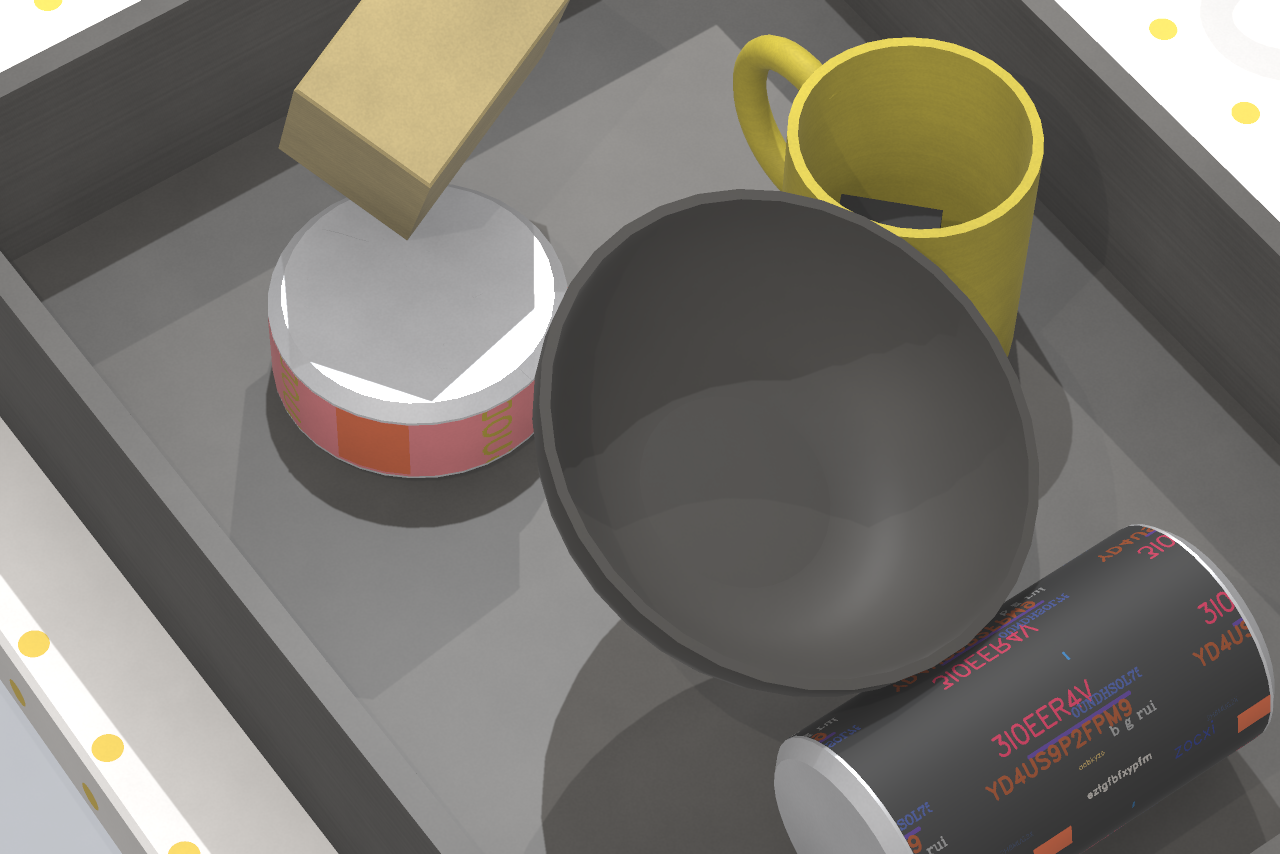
What distance separates the can at x=414, y=333 from the bowl at x=784, y=444? -> 11.4 cm
distance from camera to the can at x=414, y=333? -> 114.8 cm
Depth reading at the bowl at x=784, y=444? -> 110.9 cm
